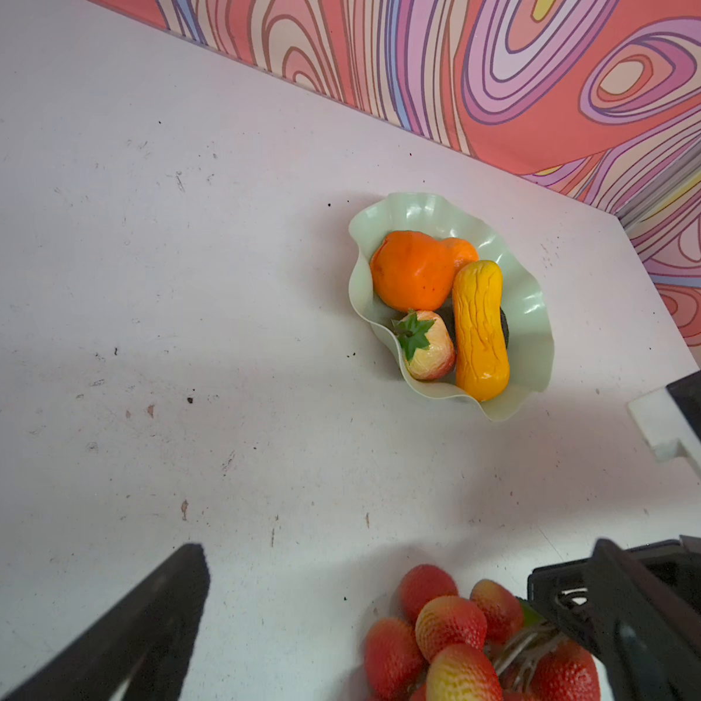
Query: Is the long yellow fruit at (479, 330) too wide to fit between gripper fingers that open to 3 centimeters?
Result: Yes.
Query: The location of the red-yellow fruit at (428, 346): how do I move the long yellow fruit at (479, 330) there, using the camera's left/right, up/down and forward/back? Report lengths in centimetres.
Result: 4.5 to the left, 1.3 down, 0.9 back
